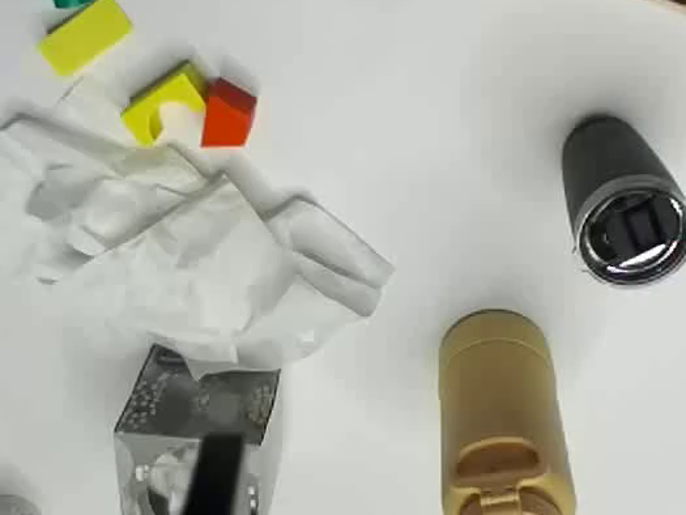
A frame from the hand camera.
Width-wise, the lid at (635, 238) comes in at 0.067 metres.
